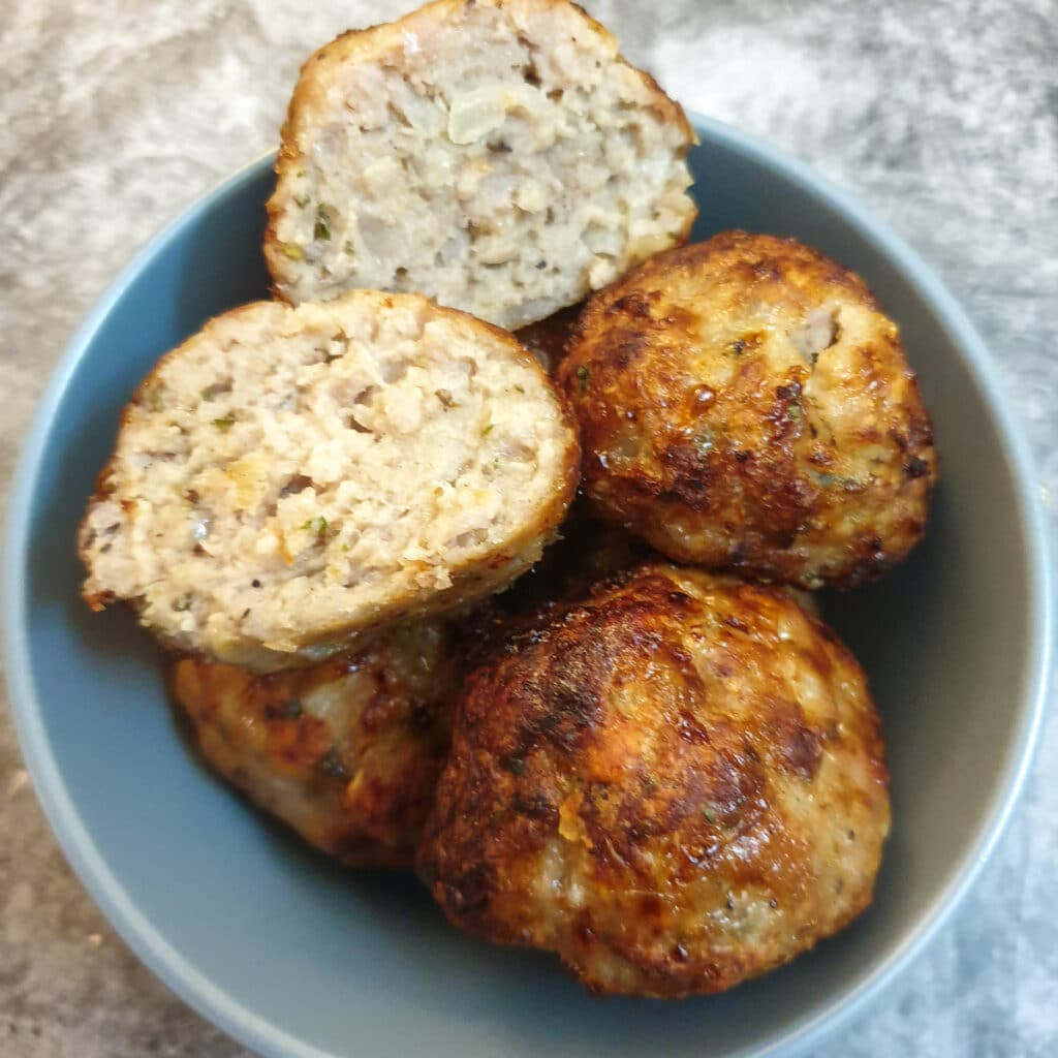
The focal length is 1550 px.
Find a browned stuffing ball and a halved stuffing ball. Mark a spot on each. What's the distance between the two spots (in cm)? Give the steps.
Browned stuffing ball: pixel (661, 786), depth: about 15.3 cm
Halved stuffing ball: pixel (324, 477), depth: about 16.0 cm
Difference in the image plane: about 4.6 cm
Depth difference = 16.0 - 15.3 = 0.7 cm
Total distance = sqrt(difference in the image plane^2 + depth difference^2) = sqrt(4.6^2 + 0.7^2) = 4.7 cm
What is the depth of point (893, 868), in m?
0.167
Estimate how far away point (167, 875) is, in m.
0.167
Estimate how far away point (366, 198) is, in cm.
17.2
